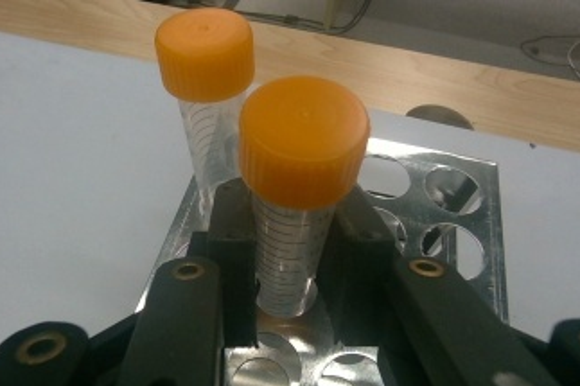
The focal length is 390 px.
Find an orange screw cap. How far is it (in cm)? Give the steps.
Pixel: (205, 40)
Edge pixels: (158, 58), (253, 52)
Size in the image = sqrt((253 - 158)^2 + (58 - 52)^2) = 95 px
Real size ≈ 2.0 cm
Distance from the camera = focal length * real size / size in the image = 390 * 2.0 / 95 = 8.2 cm
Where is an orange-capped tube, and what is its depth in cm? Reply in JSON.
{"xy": [306, 124], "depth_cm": 5.7}
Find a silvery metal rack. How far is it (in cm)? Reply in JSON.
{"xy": [302, 383], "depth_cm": 9.7}
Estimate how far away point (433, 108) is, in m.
0.284
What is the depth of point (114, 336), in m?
0.069
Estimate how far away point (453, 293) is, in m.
0.067
